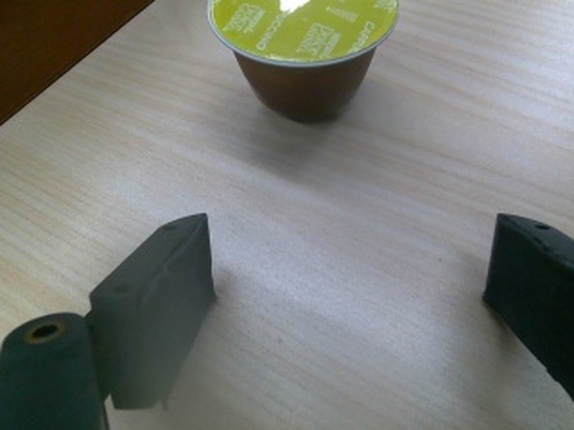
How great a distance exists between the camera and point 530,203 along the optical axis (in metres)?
0.11

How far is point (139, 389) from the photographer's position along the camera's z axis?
66mm

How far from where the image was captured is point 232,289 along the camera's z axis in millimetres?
108

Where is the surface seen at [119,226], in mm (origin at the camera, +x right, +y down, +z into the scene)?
(-50, 3, 120)

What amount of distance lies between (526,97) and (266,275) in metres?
0.11

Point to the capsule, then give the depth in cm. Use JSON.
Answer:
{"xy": [305, 54], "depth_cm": 9.7}

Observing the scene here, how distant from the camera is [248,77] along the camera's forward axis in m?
0.12

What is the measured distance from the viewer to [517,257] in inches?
3.01

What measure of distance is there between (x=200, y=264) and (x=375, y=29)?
74mm

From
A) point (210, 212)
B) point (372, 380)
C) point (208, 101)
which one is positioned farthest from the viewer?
point (208, 101)

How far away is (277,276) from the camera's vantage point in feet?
0.35

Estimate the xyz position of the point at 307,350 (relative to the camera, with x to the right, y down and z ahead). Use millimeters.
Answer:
(5, 34, 98)

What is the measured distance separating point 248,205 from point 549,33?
14.0 cm

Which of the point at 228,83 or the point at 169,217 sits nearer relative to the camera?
the point at 169,217

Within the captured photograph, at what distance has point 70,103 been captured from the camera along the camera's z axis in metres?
0.15

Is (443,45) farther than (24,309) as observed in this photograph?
Yes

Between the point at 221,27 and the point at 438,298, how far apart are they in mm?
92

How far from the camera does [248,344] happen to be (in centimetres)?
10.0
